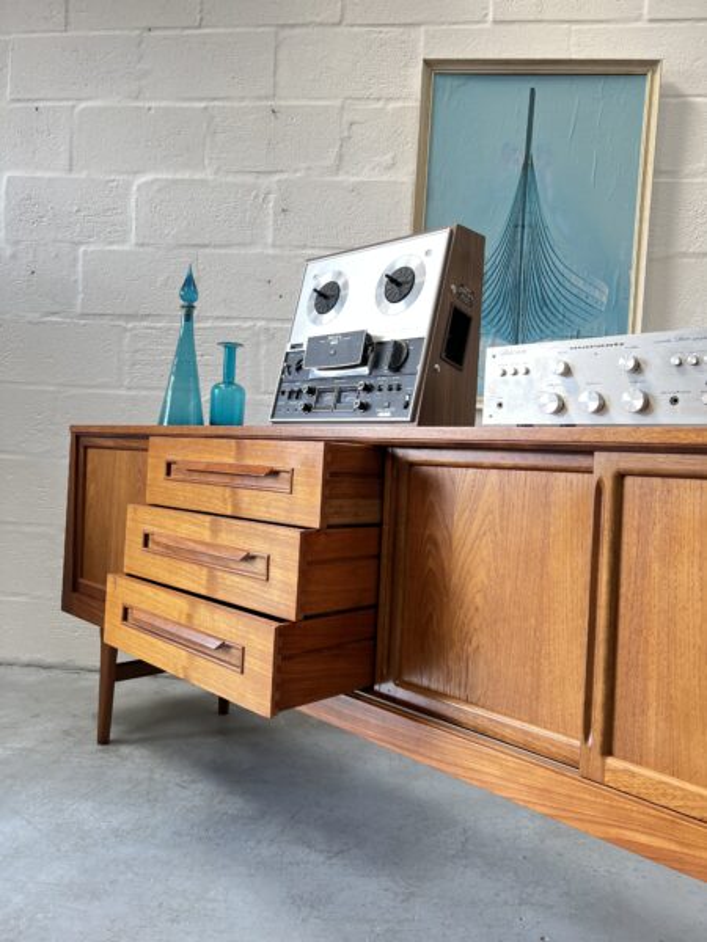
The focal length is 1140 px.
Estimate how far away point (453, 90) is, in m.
2.714
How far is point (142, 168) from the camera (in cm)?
294.6
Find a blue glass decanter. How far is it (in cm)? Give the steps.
Position in the image: (184, 368)
Edges: (179, 424), (190, 266)
Apparent span = sqrt((190 - 179)**2 + (424 - 266)**2) = 158 px
Physical span ~ 33.3 cm
Distance from the camera = focal length * physical span / apparent span = 1140 * 33.3 / 158 = 240.3 cm
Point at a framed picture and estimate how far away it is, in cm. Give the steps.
Position in the image: (544, 189)
Edges: (512, 63), (582, 336)
Apparent span = sqrt((582 - 512)**2 + (336 - 63)**2) = 282 px
Physical span ~ 65.6 cm
Distance from the camera = focal length * physical span / apparent span = 1140 * 65.6 / 282 = 265.2 cm
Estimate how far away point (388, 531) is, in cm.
184.8
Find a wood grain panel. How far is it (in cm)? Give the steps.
Position in the image: (497, 600)
Edges: (481, 468), (509, 741)
Apparent span = sqrt((509 - 481)**2 + (741 - 468)**2) = 274 px
Physical span ~ 41.2 cm
Distance from the camera = focal length * physical span / apparent span = 1140 * 41.2 / 274 = 171.4 cm
